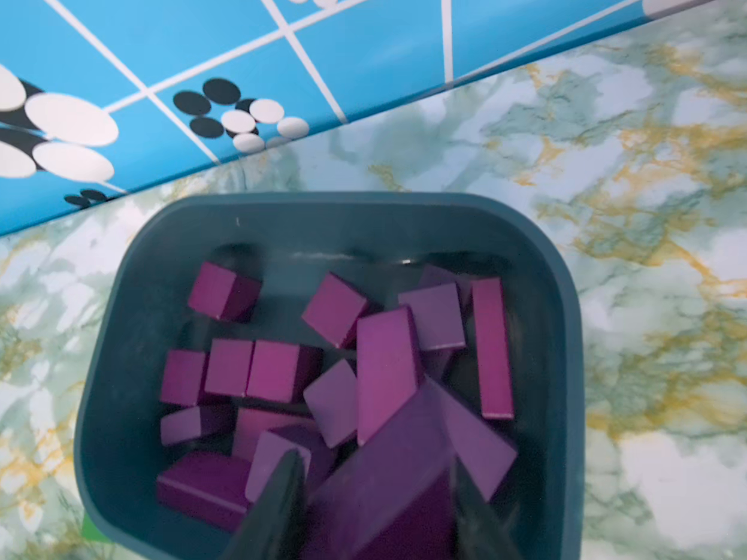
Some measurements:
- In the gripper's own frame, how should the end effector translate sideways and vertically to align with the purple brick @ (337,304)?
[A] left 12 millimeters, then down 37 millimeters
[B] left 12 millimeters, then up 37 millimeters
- [A] left 12 millimeters, then down 37 millimeters
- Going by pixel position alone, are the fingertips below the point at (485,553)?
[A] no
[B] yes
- [A] no
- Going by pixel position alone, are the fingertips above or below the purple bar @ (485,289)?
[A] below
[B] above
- [A] below
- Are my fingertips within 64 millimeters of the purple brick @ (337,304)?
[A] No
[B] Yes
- [A] No
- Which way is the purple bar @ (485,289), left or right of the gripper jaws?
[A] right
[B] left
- [A] right
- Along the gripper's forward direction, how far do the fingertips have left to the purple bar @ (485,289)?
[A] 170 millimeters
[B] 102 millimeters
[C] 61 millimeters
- [B] 102 millimeters
